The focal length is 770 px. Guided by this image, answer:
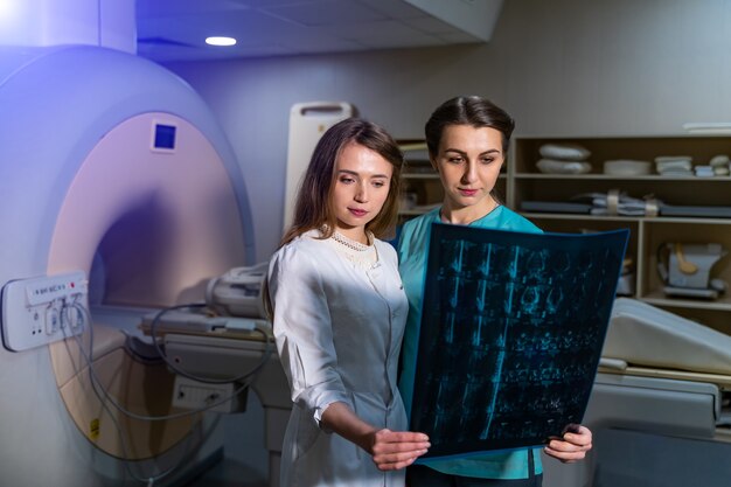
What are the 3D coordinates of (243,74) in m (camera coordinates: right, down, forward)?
(-0.82, -1.14, 5.17)

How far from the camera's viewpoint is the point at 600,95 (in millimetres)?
4172

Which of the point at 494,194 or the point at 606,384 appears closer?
the point at 494,194

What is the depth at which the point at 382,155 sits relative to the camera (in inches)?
50.3

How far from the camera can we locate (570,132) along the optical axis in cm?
425

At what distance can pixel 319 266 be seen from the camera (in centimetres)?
122

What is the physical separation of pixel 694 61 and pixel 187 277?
2762 millimetres

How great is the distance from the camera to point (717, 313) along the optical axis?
13.0 feet

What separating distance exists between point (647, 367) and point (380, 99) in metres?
2.96

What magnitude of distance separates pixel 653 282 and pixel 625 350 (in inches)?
83.0

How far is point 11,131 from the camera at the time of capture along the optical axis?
6.88 ft

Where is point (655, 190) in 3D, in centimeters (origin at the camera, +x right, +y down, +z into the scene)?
(154, -28, 408)

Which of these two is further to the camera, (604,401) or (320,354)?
(604,401)

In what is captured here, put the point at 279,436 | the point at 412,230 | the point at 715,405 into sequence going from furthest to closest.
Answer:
the point at 279,436 → the point at 715,405 → the point at 412,230

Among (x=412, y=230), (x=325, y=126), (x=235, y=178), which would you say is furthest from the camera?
(x=325, y=126)

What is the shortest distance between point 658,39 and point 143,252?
9.24ft

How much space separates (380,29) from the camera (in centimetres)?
399

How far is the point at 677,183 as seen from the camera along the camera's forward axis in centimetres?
404

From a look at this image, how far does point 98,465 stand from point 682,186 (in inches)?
123

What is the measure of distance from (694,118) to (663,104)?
0.17 m

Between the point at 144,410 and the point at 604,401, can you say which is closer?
the point at 604,401

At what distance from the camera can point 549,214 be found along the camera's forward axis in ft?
13.3

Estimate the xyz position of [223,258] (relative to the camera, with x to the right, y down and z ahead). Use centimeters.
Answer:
(-59, 6, 318)
